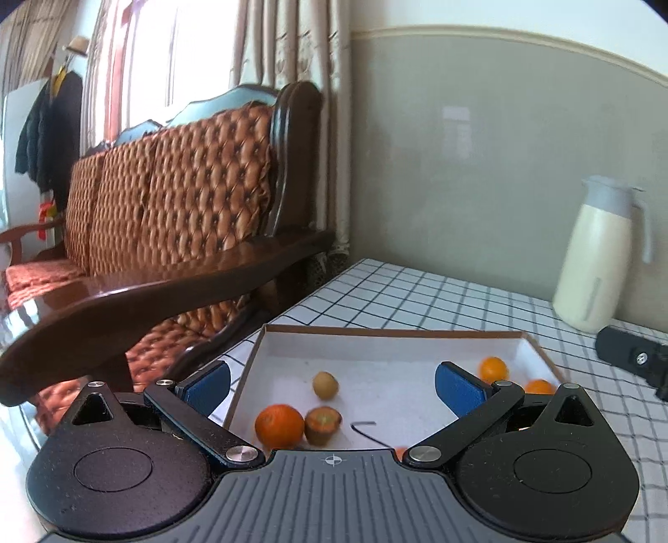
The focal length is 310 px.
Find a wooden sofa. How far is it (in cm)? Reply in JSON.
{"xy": [188, 200], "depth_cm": 67.0}
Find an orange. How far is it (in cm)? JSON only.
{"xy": [279, 425], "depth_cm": 23.0}
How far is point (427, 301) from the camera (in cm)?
52.2
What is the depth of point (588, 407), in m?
0.067
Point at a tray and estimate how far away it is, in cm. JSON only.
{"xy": [536, 348], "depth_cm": 31.7}
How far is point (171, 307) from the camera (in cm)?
34.0
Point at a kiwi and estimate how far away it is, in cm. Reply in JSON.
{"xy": [323, 424], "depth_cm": 24.5}
